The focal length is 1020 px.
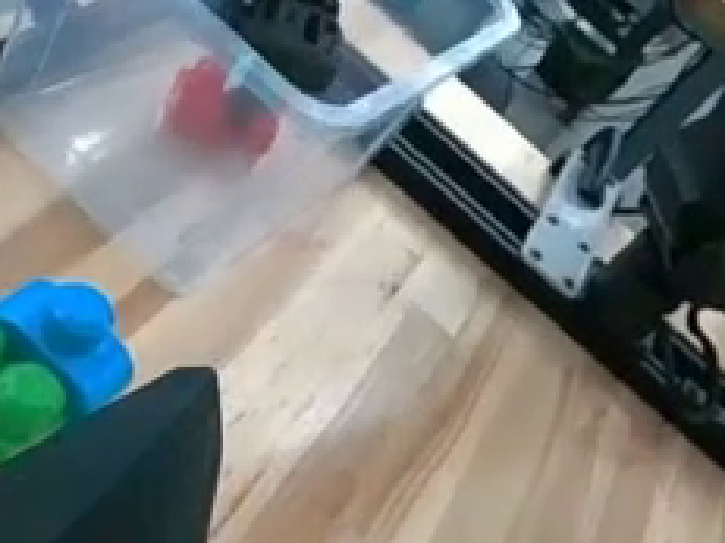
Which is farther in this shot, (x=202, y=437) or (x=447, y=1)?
(x=447, y=1)

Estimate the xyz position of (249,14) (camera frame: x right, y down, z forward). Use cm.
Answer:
(-5.2, -12.1, 47.8)

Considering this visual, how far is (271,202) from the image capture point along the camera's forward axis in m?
0.470

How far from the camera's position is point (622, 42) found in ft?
8.350

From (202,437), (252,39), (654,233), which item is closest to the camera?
(202,437)

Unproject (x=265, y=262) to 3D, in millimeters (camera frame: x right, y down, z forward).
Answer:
(-54, -6, 582)

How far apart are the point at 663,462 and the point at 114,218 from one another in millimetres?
391

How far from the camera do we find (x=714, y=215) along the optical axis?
637 mm

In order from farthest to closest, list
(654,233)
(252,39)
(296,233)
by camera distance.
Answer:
(654,233), (296,233), (252,39)

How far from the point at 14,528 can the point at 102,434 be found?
0.056 feet

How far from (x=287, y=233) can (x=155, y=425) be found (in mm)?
521

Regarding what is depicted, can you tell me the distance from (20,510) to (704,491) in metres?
0.667

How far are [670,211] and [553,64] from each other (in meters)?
2.103

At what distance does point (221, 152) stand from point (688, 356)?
0.418 meters

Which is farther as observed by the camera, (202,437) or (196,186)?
(196,186)

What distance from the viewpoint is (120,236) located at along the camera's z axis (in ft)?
1.743

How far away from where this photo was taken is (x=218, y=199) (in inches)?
18.91

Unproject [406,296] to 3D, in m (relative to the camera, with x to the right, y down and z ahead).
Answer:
(0.028, 0.015, 0.630)

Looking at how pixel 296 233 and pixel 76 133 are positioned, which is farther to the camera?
pixel 296 233

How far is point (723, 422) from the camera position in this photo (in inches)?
27.51

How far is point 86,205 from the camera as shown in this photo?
1.746 feet

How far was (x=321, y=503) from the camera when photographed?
1.630 ft

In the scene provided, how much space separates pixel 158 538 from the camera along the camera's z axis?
0.089 meters
